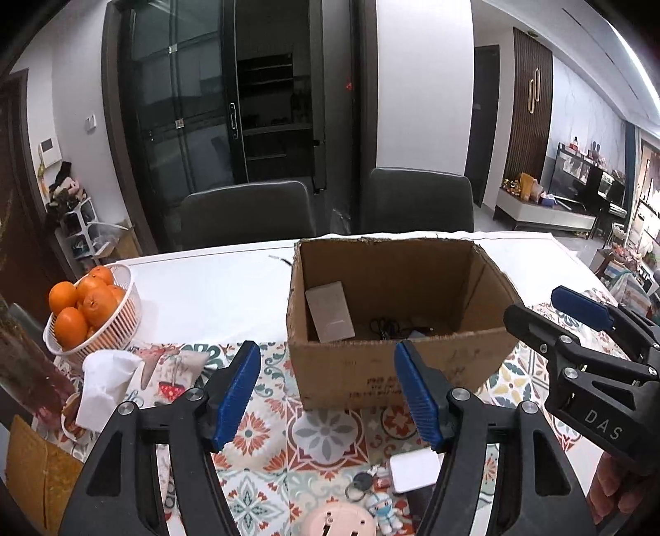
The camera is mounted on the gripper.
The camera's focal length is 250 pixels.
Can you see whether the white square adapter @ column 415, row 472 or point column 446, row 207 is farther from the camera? It's point column 446, row 207.
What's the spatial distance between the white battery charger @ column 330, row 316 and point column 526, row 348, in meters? Straight line: 0.339 meters.
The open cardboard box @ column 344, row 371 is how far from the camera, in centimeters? I'd say 20.6 centimeters.
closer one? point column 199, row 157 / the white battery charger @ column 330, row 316 The white battery charger @ column 330, row 316.
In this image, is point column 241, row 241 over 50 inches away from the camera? No.
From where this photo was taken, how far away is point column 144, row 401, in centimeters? Roughly 21.2 centimeters from the viewpoint.
